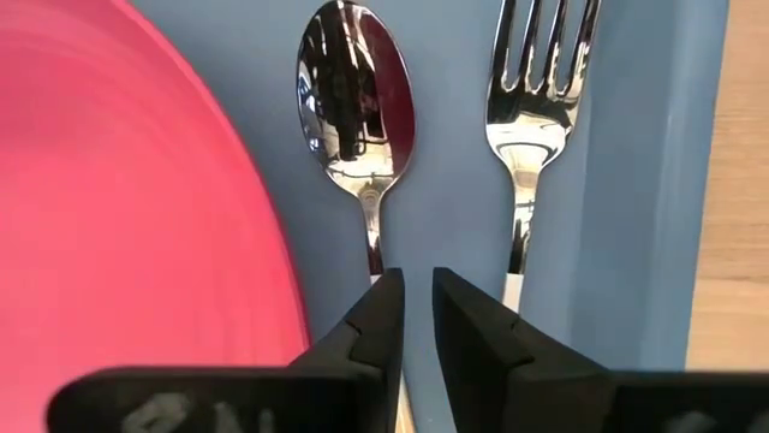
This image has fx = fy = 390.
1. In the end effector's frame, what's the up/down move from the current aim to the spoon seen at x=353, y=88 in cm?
I'd say 5.1 cm up.
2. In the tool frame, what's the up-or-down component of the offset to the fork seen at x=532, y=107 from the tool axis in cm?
Around 4.6 cm up, I think.
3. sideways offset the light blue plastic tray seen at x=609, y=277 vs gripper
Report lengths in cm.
4.8 cm right, roughly.
